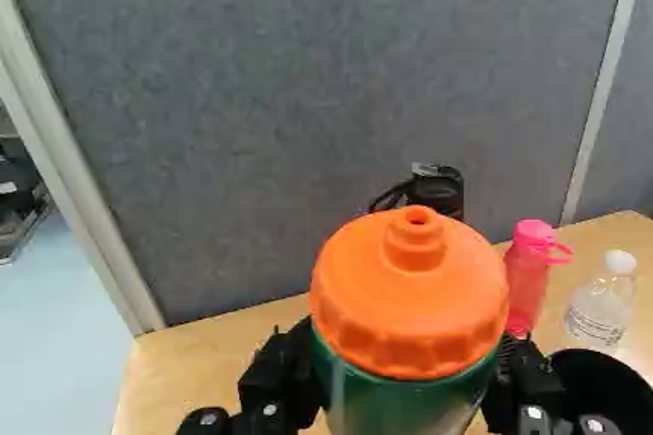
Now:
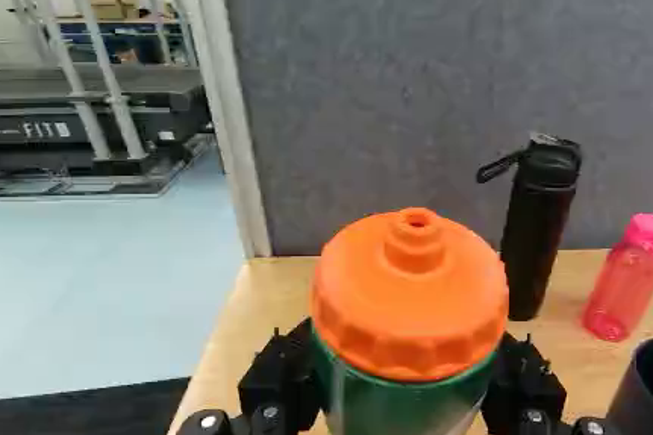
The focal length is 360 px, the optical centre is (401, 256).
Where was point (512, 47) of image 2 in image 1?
[380, 75]
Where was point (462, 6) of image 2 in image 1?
[321, 41]
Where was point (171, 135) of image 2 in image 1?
[13, 186]
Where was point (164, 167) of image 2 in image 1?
[12, 223]
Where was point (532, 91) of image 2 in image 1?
[407, 114]
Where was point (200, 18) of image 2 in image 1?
[10, 83]
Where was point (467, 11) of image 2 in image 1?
[327, 45]
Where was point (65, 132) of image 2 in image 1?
out of view
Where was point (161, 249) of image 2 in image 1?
[29, 324]
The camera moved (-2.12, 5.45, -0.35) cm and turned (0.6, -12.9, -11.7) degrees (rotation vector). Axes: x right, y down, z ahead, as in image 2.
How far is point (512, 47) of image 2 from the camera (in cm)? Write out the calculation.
In image 1: (380, 75)
Lens distortion: small
Without the rotation = (380, 75) rotated by (-0.6, 12.9, 11.7) degrees = (499, 83)
Shift in y = 83 - 47 = 36 px
Pixels from centre = 83 - 256 = -173 px
Depth = (focal length * move down - pixels from centre * move ahead) / shift = (360 * 5.45 - (-173) * (-0.35)) / 36 = (1962 - 60.55) / 36 = 1901.45 / 36 = 52.8 cm
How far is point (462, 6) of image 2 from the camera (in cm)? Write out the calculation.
In image 1: (321, 41)
Lens distortion: small
Without the rotation = (321, 41) rotated by (-0.6, 12.9, 11.7) degrees = (447, 45)
Shift in y = 45 - 6 = 39 px
Pixels from centre = 45 - 256 = -211 px
Depth = (focal length * move down - pixels from centre * move ahead) / shift = (360 * 5.45 - (-211) * (-0.35)) / 39 = (1962 - 73.85) / 39 = 1888.15 / 39 = 48.4 cm
